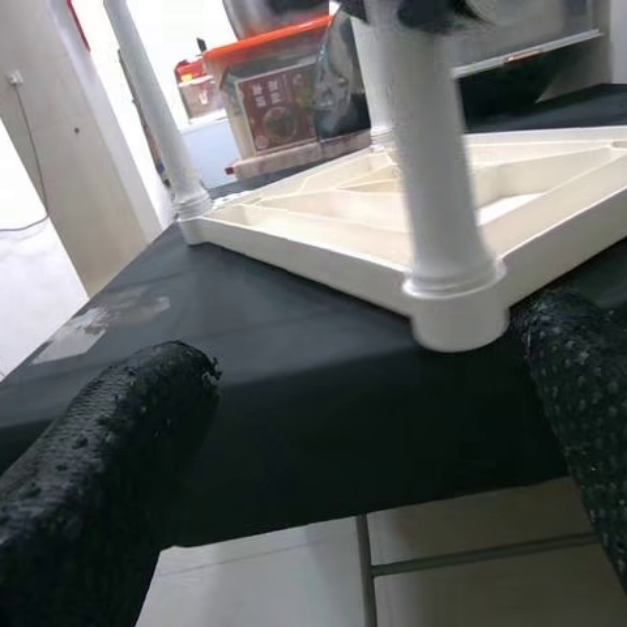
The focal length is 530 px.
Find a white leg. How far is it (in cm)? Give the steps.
Pixel: (452, 286)
Endpoints: (421, 32), (463, 348)
Span in pixels = √((463 − 421)² + (348 − 32)²) = 319 px
True span ≈ 16.2 cm
Distance = focal length × true span / span in pixels = 530 × 16.2 / 319 = 26.9 cm
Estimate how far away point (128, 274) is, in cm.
65.1
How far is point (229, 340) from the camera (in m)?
0.389
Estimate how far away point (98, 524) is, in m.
0.061
